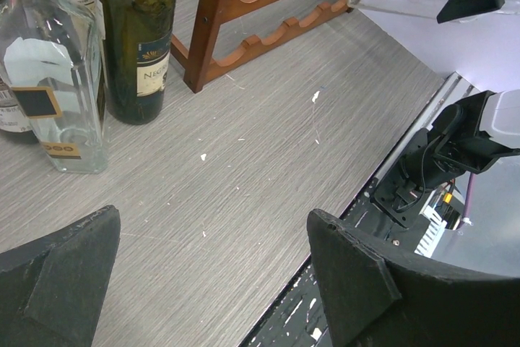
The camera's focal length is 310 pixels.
If this photo were rotated 90 degrees clockwise, would the scalloped rail @ (255,46) be above or below the wine bottle @ (138,19)?
a: above
b: below
b
Suppose I rotate this shot 90° counterclockwise to make it portrait. Will the scalloped rail @ (255,46) sit higher or lower in the frame than the wine bottle @ (138,19)?
a: lower
b: higher
b
